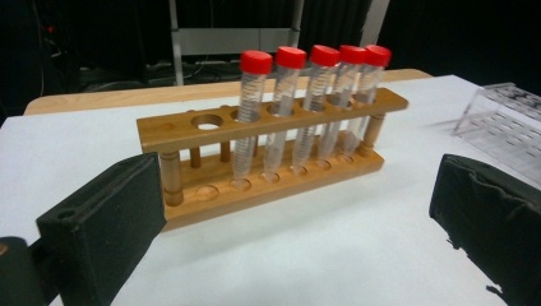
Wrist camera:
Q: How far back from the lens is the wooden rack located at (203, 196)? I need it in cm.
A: Looks like 23.6 centimeters.
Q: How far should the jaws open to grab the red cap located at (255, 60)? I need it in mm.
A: Maybe 22 millimeters.
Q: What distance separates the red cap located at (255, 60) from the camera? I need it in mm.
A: It's roughly 184 millimeters from the lens.
